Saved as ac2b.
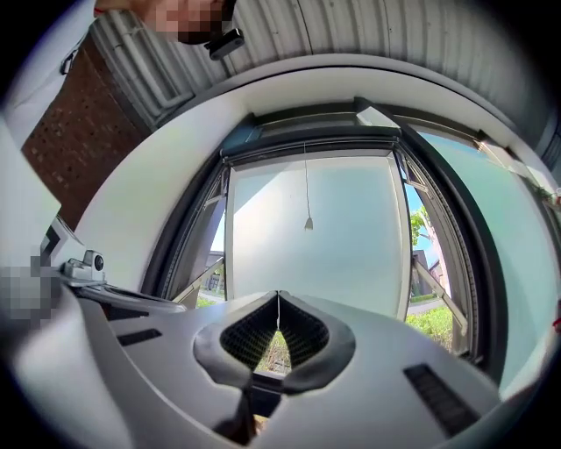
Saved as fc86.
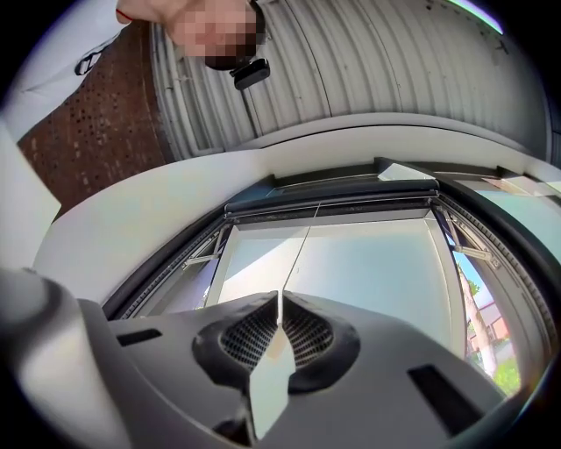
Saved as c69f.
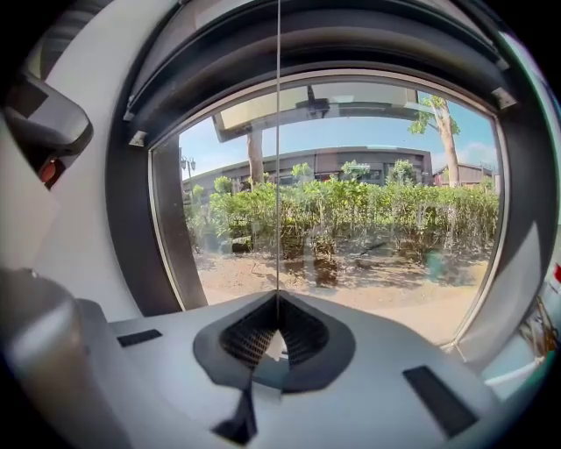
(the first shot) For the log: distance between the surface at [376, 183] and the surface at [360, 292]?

Approx. 44.1 centimetres.

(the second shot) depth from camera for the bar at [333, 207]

Approx. 40.4 centimetres.

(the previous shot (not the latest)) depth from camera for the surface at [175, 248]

Approx. 35.9 centimetres.

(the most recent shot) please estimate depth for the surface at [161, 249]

Approx. 31.3 centimetres.

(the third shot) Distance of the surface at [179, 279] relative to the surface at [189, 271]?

Approx. 7.8 centimetres.

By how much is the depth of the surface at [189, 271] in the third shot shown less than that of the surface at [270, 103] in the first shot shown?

41.8 centimetres.

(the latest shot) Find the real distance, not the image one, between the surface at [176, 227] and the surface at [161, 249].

Approx. 10.4 centimetres.

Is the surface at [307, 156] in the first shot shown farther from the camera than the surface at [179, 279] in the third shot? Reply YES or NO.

YES.

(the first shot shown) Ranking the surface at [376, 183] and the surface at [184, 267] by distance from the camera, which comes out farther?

The surface at [376, 183].

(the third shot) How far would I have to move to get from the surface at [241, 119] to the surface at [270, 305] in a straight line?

Approx. 63.2 centimetres.

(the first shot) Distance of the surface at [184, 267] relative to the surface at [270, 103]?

Approx. 127.8 centimetres.

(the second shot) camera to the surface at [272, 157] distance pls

Approx. 107.9 centimetres.

